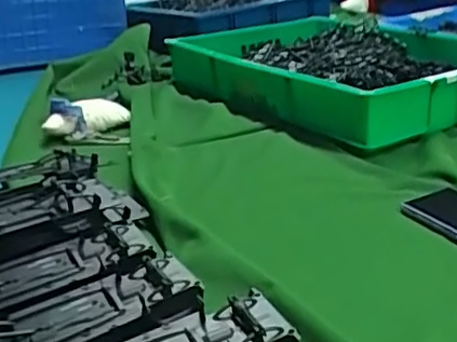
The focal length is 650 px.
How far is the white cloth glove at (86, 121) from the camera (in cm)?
92.1
